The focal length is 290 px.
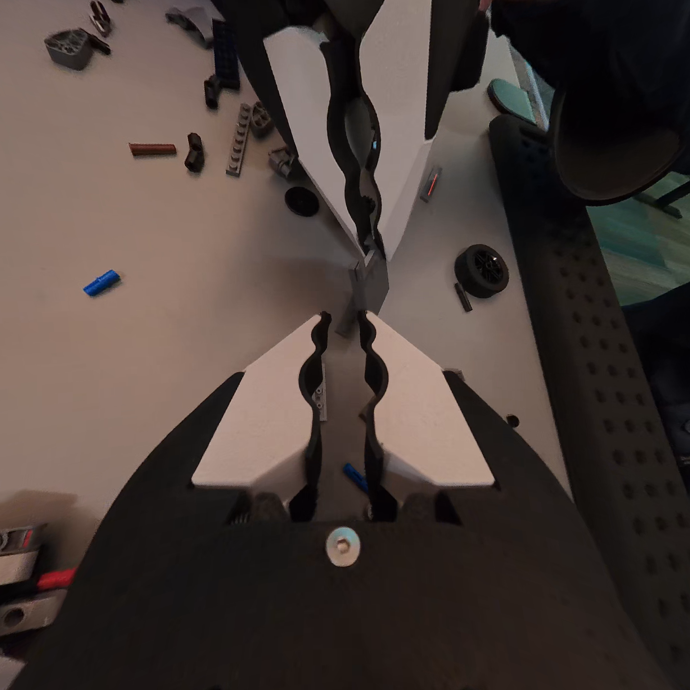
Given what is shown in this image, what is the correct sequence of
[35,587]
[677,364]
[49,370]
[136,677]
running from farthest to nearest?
1. [677,364]
2. [49,370]
3. [35,587]
4. [136,677]

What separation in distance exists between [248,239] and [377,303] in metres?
0.089

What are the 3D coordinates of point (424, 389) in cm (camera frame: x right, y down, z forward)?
(2.4, 1.3, 8.7)

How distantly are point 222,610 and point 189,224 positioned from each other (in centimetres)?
18.2

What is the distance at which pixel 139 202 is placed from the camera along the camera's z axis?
0.533 feet

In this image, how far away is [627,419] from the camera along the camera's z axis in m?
0.220

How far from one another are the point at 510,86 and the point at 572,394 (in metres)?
0.391

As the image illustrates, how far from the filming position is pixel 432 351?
7.94 inches

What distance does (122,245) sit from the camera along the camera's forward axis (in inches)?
6.00

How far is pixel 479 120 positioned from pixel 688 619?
0.445 meters

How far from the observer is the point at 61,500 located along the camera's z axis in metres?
0.116

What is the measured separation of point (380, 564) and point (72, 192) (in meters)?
0.216

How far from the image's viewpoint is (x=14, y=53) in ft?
0.536

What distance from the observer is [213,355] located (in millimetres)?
152

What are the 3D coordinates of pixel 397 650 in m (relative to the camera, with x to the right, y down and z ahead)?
(0.007, 0.041, 0.039)

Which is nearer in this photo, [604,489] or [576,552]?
[576,552]

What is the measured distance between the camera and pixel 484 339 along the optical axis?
0.222 m

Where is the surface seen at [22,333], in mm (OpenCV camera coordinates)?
(-141, -5, 127)

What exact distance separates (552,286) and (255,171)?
0.249 metres

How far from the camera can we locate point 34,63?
16.6 centimetres

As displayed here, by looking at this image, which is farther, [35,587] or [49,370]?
[49,370]

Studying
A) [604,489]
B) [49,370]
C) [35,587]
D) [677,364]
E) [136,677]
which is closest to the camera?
[136,677]

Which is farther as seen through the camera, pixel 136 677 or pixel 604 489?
pixel 604 489
